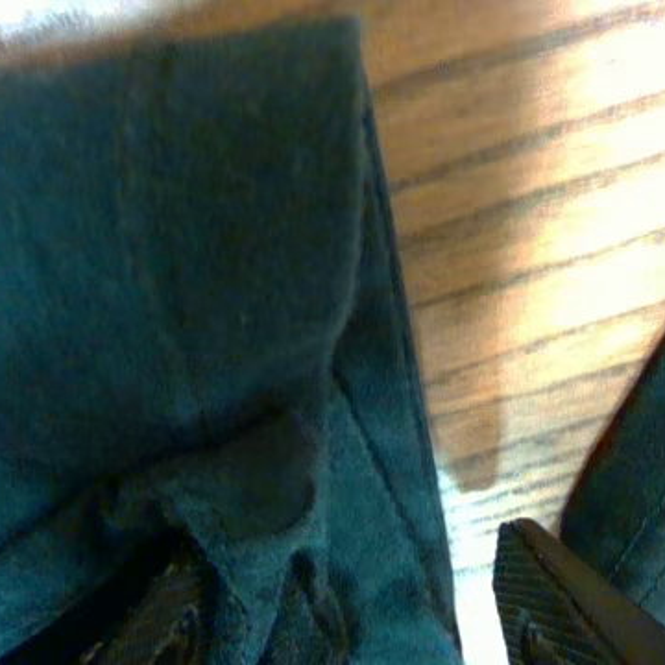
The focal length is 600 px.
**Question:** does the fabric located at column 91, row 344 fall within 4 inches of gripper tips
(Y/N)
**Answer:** Y

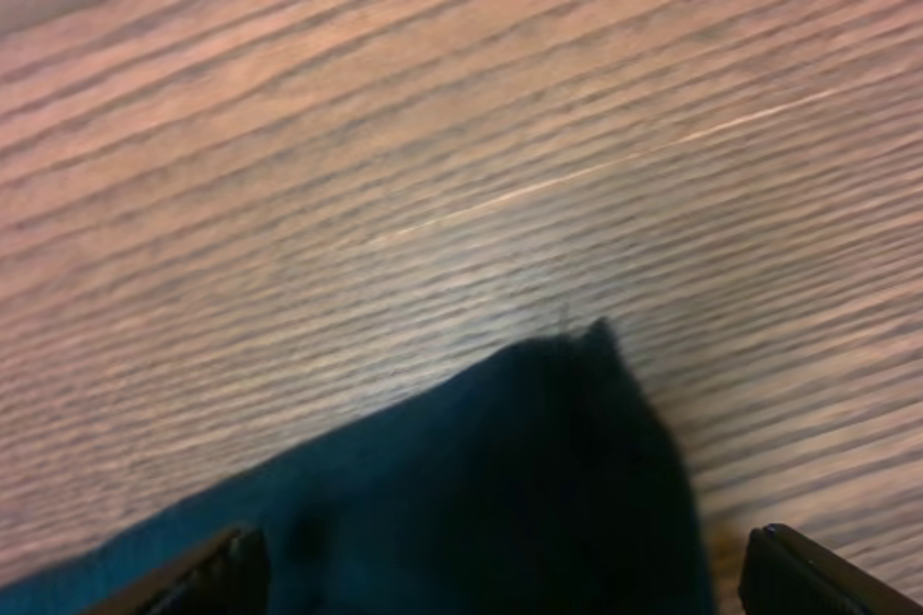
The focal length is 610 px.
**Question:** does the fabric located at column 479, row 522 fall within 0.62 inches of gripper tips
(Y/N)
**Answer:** N

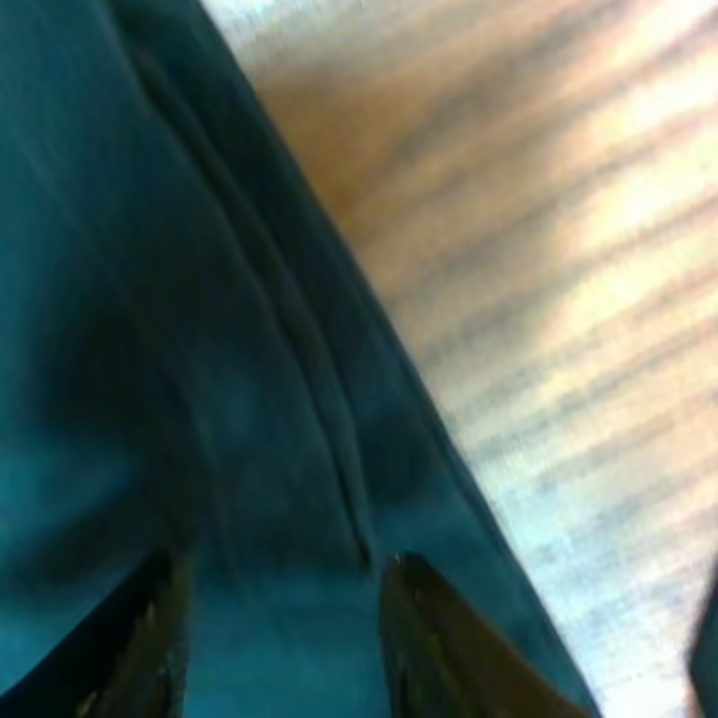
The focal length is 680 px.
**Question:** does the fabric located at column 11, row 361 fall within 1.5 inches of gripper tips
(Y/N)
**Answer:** N

